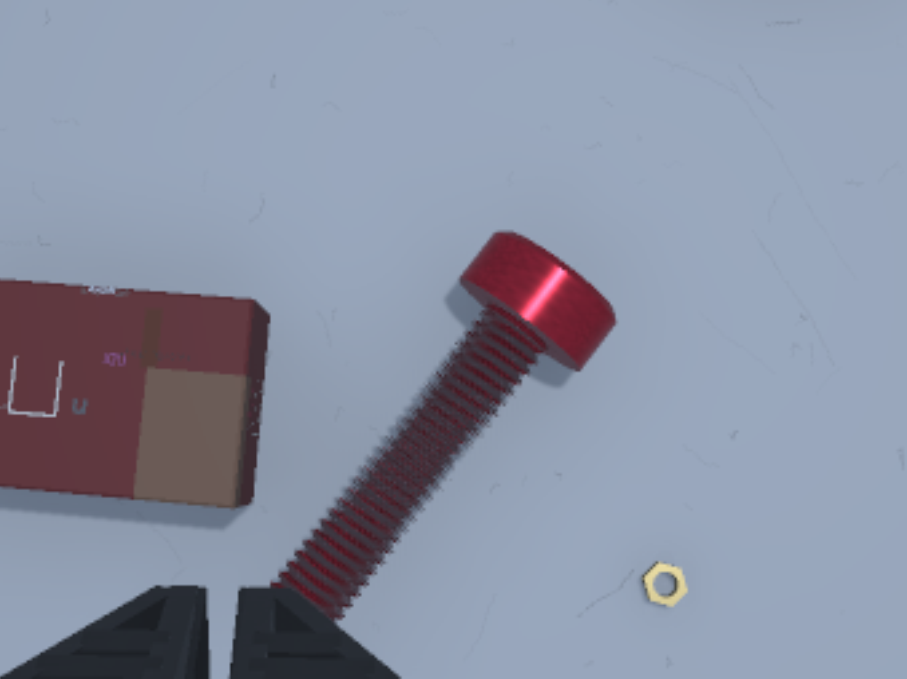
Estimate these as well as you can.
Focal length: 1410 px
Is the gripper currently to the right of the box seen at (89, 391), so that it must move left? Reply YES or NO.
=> YES
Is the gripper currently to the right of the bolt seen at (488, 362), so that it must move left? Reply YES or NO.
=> NO
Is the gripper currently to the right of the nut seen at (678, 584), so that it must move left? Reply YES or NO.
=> NO
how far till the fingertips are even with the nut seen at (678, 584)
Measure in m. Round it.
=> 0.20 m
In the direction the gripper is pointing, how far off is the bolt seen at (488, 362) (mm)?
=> 210 mm
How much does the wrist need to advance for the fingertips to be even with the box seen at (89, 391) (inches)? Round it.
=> 8 in
